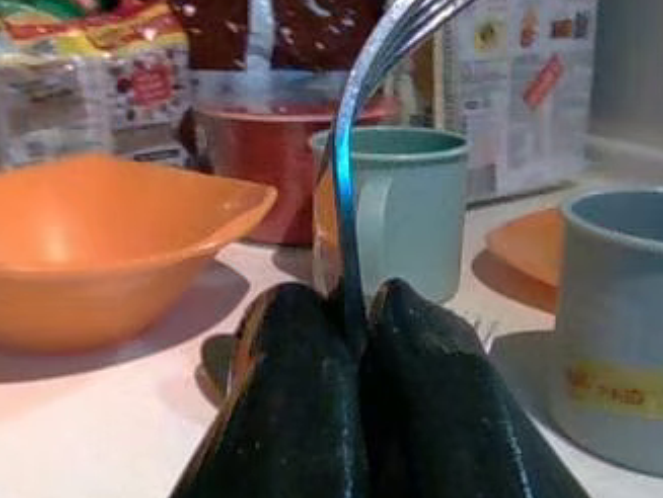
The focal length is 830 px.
Which one is farther, camera-wise: pixel (84, 333) or pixel (25, 490)?
Options: pixel (84, 333) | pixel (25, 490)
pixel (84, 333)
How far does the camera sit from pixel (138, 391)?
Options: 17.5 centimetres | 32.3 centimetres
32.3 centimetres
Which one's further back, pixel (57, 205) or pixel (163, 69)?
Options: pixel (57, 205) | pixel (163, 69)
pixel (163, 69)
Now find how far pixel (25, 490) is from pixel (19, 189).
Options: 38.7 centimetres | 22.4 centimetres | 13.0 centimetres | 66.8 centimetres
22.4 centimetres
Tell me the distance between the camera and pixel (325, 43).
Options: 30.2 centimetres | 57.4 centimetres
57.4 centimetres
How far away does pixel (19, 189) sit from the point where this was shot?
Options: 44.0 centimetres | 23.1 centimetres
44.0 centimetres
Please determine how far apart pixel (84, 333) and pixel (325, 43) are.
Options: 31.1 centimetres | 55.6 centimetres
31.1 centimetres
